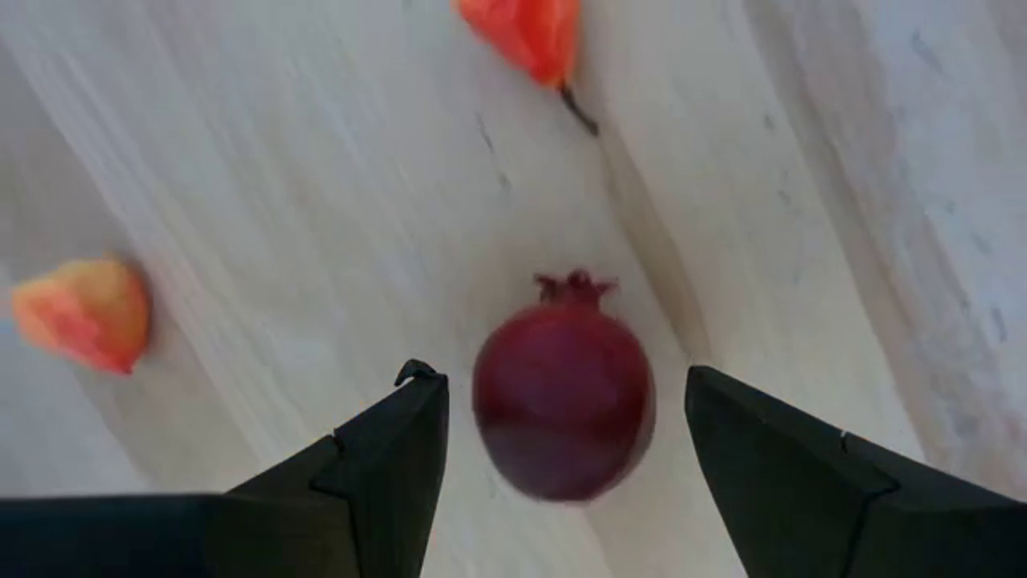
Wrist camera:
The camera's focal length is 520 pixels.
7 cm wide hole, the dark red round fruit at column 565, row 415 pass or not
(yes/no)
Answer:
Yes.
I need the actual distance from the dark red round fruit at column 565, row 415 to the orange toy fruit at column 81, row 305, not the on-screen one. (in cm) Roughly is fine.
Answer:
14 cm.
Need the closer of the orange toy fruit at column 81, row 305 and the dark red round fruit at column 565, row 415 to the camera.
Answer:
The dark red round fruit.
